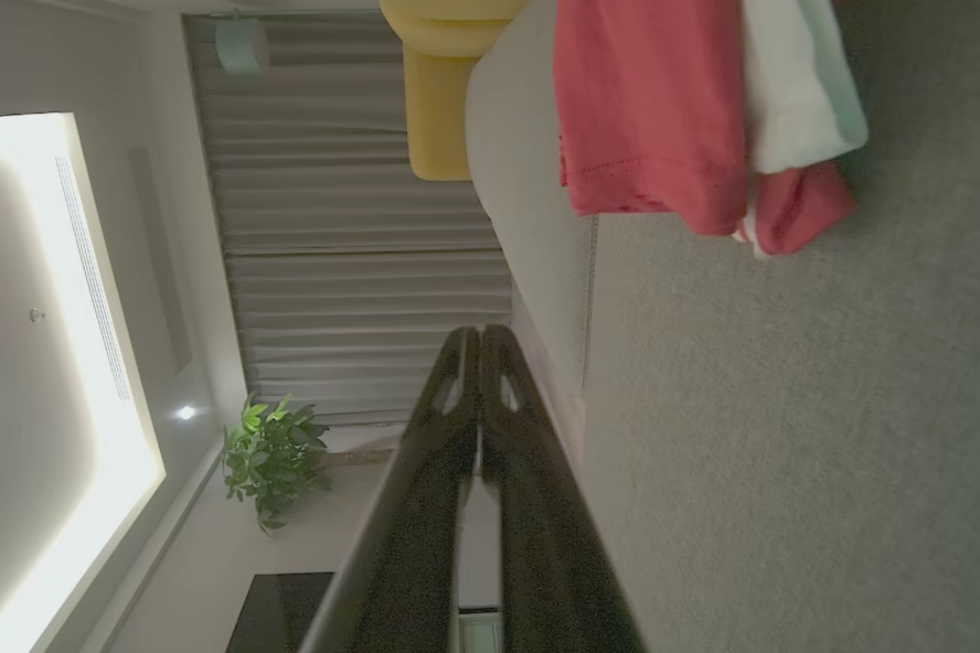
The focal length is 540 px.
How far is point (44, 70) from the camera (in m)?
2.56
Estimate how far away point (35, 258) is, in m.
2.46
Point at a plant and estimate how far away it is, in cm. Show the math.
Location: (276, 447)
Endpoints: (228, 494), (319, 423)
Size in the image = sqrt((319 - 228)**2 + (494 - 423)**2) = 115 px
Real size ~ 76.4 cm
Distance from the camera = focal length * real size / size in the image = 540 * 76.4 / 115 = 358.7 cm
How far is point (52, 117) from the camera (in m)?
2.56
